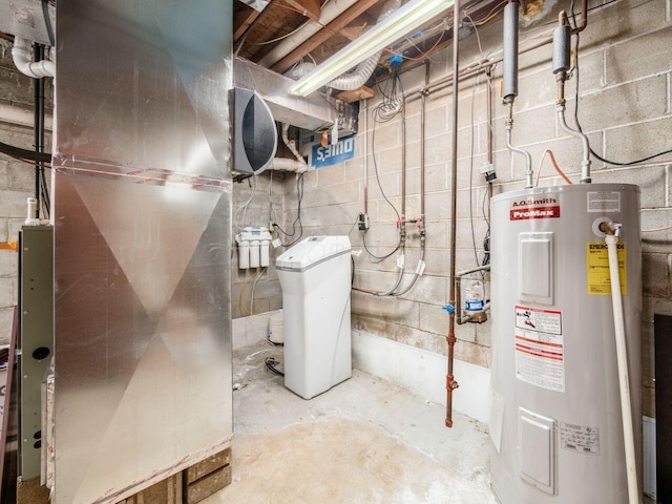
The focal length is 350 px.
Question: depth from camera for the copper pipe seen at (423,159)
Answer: 2.17 meters

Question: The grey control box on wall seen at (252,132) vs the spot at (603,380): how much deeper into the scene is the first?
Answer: 0.32 meters

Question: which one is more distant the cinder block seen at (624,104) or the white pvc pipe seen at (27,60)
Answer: the white pvc pipe

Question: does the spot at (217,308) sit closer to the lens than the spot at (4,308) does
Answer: yes

